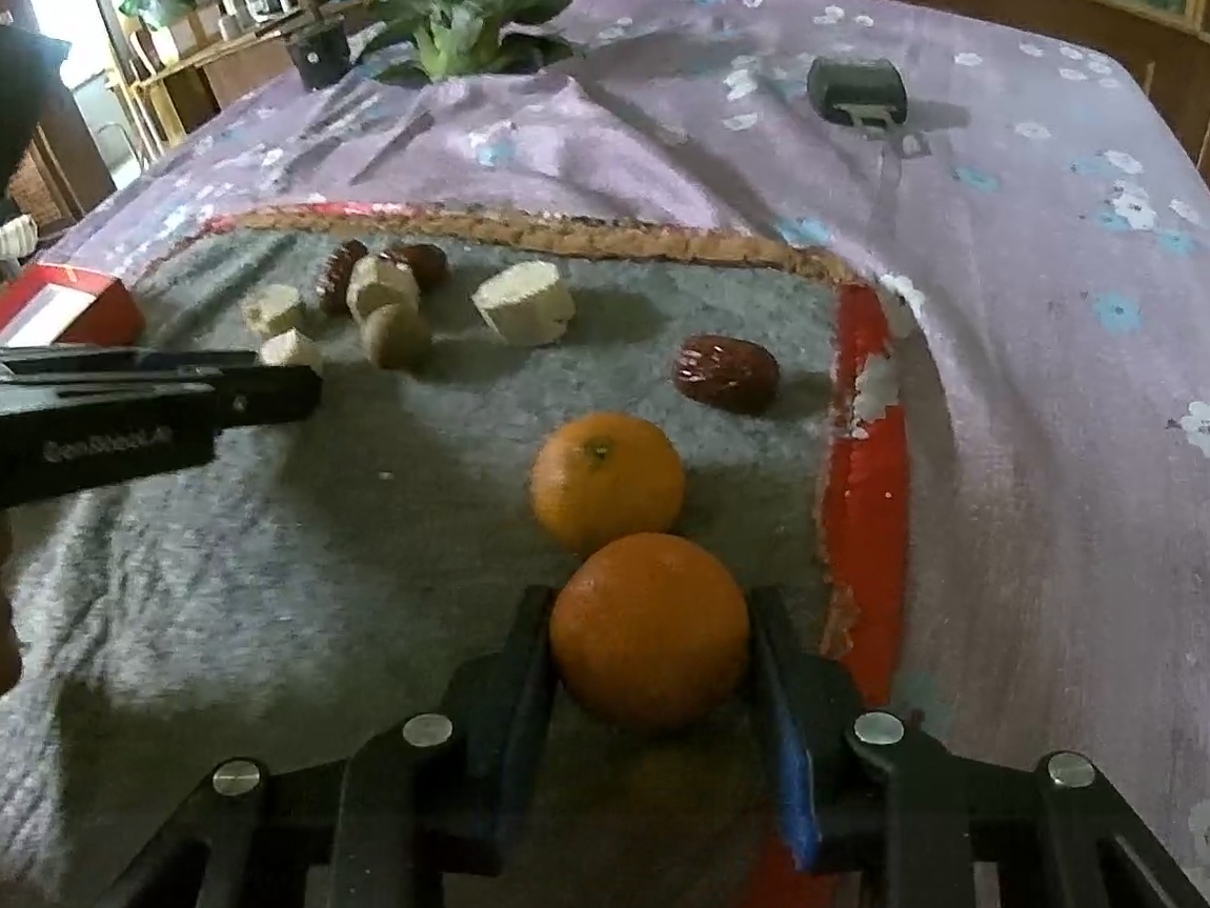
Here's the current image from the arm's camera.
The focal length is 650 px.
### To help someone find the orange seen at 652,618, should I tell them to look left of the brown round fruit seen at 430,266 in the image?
no

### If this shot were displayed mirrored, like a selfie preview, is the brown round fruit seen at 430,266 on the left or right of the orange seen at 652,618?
right

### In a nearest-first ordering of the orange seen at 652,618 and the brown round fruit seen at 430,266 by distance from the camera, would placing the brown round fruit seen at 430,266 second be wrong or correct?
correct

